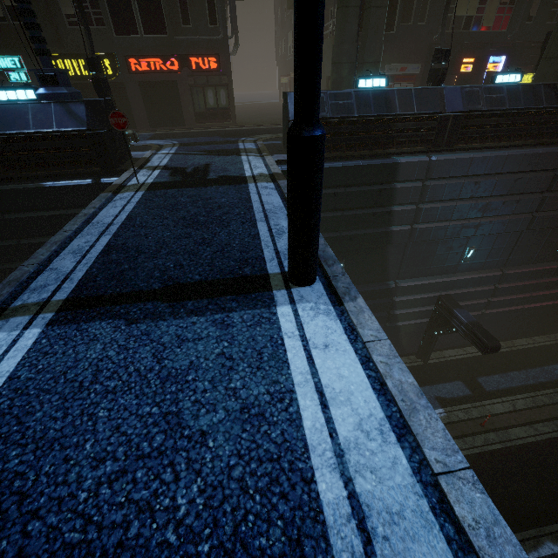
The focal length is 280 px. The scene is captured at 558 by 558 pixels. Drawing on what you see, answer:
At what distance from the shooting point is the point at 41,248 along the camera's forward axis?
4914mm

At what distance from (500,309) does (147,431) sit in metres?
20.1

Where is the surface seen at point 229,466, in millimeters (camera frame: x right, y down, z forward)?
(-365, 1390, 2064)

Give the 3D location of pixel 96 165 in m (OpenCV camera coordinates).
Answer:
(-6.13, -3.82, 9.36)

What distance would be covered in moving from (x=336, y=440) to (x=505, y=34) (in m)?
27.5

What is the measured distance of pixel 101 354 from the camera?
297 cm

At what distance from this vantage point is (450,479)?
1.94m

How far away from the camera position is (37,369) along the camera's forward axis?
9.29 feet

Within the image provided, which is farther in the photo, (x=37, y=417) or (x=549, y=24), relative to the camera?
(x=549, y=24)

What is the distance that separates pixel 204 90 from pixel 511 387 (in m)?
25.6

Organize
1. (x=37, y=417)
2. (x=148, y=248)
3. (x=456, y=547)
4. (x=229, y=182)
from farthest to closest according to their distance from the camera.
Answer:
(x=229, y=182)
(x=148, y=248)
(x=37, y=417)
(x=456, y=547)

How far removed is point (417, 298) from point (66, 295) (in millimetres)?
14995

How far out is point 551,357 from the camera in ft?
57.0

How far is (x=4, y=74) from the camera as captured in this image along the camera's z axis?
15633 mm

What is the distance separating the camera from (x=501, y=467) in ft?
41.2

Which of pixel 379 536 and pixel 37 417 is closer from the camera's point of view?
pixel 379 536

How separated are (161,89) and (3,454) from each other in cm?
2057

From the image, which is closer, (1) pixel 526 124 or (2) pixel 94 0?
(1) pixel 526 124

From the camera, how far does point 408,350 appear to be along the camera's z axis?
57.7 ft

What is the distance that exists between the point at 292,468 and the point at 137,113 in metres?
21.6

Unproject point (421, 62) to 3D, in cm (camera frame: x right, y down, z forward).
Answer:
(937, -1425, 1834)

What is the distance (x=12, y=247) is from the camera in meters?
9.98

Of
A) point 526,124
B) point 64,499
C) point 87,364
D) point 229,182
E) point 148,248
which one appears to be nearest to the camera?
point 64,499
